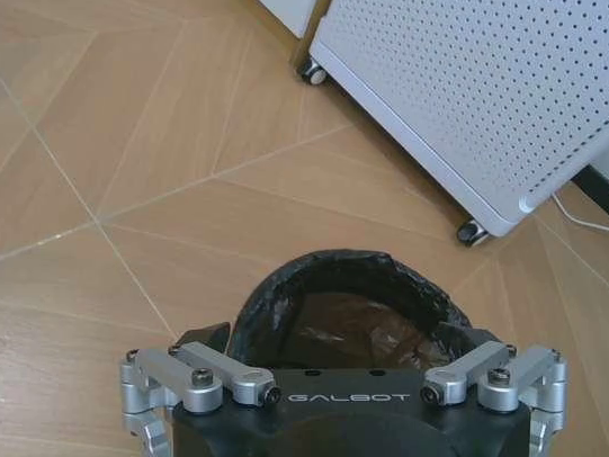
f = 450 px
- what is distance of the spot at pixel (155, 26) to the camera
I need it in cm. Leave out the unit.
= 95
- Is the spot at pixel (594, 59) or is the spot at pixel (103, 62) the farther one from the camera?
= spot at pixel (103, 62)
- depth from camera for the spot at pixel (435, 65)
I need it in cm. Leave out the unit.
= 76
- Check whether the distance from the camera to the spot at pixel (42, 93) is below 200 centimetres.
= yes
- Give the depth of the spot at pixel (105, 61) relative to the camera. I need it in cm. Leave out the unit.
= 84
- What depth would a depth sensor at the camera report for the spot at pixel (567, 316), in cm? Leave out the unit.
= 84
